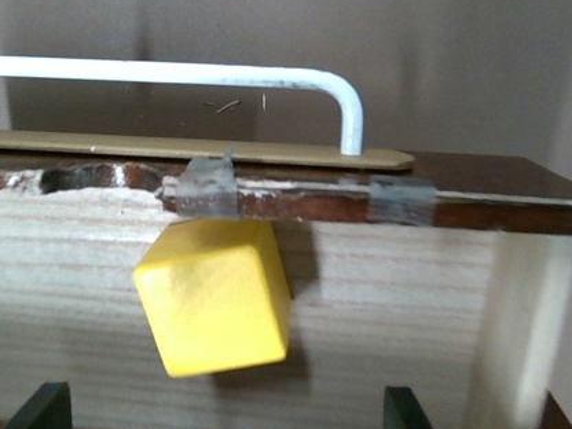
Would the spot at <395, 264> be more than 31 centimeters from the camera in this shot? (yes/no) no
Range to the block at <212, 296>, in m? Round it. About 0.20 meters from the camera.
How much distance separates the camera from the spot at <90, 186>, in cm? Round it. About 19 centimeters.
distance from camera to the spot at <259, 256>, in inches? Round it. Depth: 8 inches.
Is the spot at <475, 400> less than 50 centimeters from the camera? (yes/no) yes
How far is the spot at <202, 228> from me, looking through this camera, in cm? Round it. That's 22 centimeters.
